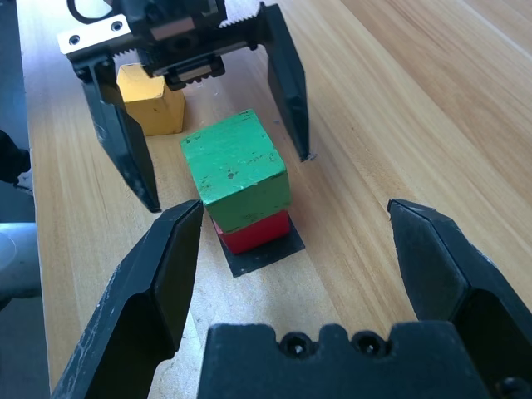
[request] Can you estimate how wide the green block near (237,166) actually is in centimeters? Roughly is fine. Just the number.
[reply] 4
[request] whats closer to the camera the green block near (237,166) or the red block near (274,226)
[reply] green block
